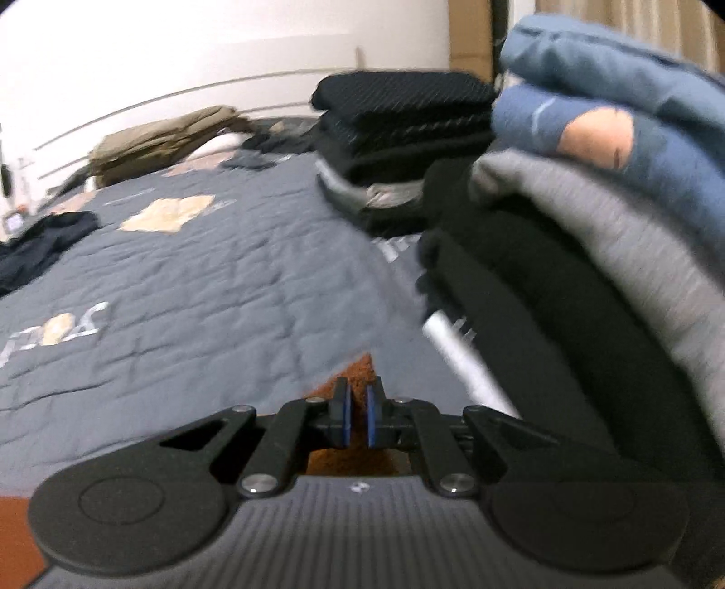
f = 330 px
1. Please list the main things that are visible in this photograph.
A bed, a grey quilted cover, stacks of folded clothes, brown fabric, a white headboard and a black gripper.
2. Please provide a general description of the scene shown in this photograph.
The photograph shows a grey quilted cover spread over a bed, with folded garments stacked along its right side and at its far end. A black gripper extends into the foreground, with a piece of brown fabric at its fingertips. A white headboard and a pale wall are visible in the background.
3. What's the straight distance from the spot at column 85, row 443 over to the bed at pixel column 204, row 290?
0.195 m.
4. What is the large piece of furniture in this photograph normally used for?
Sleeping or resting.
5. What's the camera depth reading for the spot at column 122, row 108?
1.044 m.
